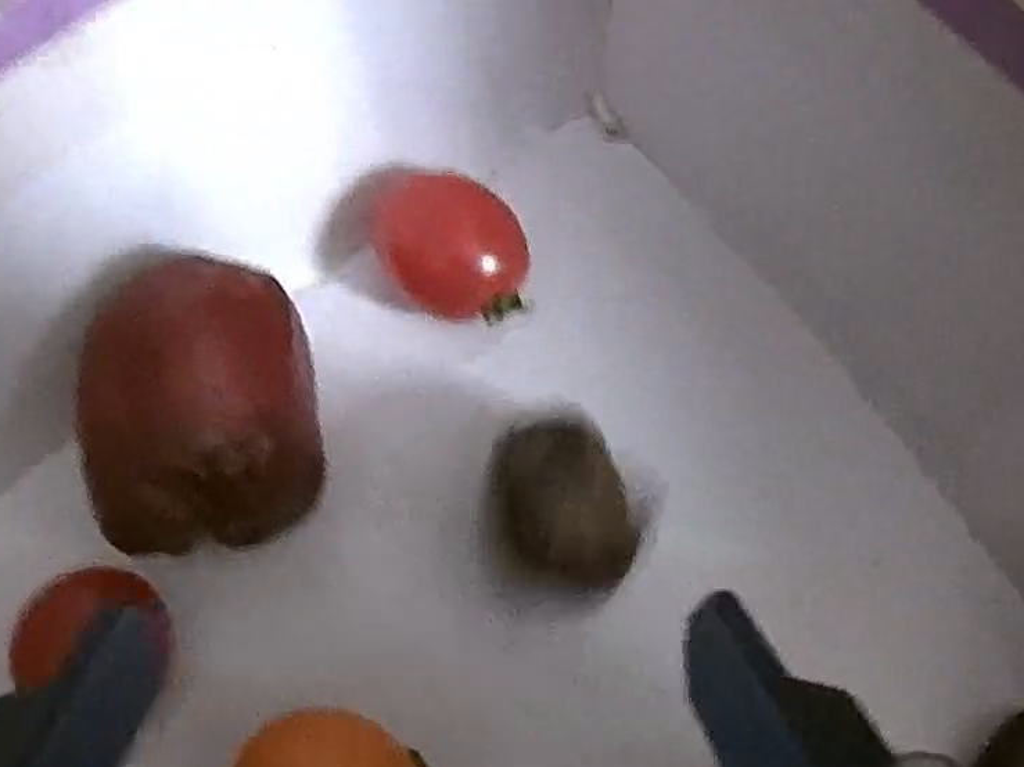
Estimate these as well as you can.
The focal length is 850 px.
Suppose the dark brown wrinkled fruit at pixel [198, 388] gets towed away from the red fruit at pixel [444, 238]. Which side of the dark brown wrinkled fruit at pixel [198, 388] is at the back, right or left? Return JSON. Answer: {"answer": "right"}
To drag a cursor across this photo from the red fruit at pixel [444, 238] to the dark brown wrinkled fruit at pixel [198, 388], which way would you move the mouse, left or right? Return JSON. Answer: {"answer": "left"}
